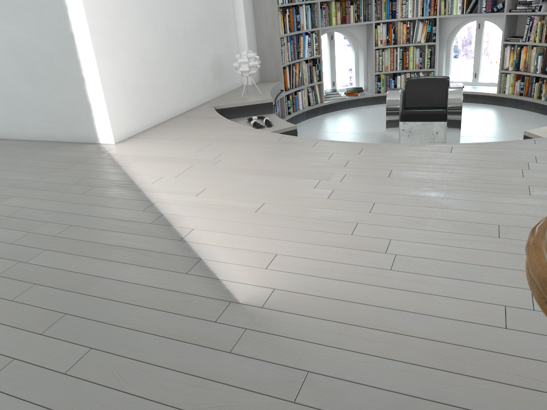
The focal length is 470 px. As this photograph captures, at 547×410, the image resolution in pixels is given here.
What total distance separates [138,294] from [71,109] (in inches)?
113

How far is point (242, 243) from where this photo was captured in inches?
92.3

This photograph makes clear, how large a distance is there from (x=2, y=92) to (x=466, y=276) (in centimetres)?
448

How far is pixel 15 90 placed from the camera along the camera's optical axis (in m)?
4.48

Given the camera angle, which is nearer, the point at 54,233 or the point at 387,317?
the point at 387,317

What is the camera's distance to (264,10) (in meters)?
6.19

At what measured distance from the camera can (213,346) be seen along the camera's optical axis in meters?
1.67

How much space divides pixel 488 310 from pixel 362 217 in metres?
0.88

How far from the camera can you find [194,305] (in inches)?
74.8

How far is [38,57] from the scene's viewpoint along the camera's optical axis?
4.21 metres

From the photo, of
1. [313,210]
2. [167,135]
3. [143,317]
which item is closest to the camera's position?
[143,317]

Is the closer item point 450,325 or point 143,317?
point 450,325

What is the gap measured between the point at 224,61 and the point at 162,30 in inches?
50.0

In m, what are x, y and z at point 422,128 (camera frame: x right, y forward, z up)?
(1.71, 5.41, 0.71)

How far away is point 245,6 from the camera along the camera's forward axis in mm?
6052

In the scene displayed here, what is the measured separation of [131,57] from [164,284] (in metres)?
2.95

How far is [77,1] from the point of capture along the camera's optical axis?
3.81m

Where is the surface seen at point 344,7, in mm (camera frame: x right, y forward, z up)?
(1062, 7051, 2736)

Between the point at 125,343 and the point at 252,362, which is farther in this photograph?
the point at 125,343

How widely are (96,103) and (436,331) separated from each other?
351 centimetres

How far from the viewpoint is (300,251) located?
2.22 metres

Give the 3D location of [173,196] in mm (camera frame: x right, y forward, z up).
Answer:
(-631, 2981, -37)

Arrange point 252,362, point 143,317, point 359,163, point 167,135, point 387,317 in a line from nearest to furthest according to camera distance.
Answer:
point 252,362
point 387,317
point 143,317
point 359,163
point 167,135
